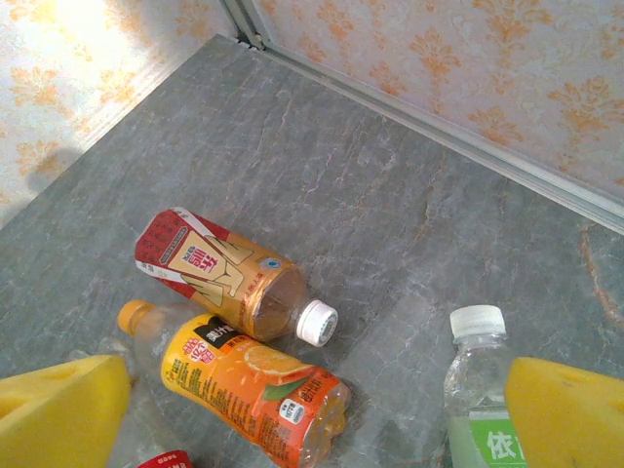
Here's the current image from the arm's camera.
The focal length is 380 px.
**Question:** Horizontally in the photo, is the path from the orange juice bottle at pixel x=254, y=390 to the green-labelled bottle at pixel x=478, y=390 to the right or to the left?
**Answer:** Right.

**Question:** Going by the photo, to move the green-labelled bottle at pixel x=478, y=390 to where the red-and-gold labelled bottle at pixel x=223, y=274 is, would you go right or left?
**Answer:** Left.

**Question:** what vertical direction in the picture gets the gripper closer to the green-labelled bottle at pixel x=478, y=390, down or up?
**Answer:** Down.

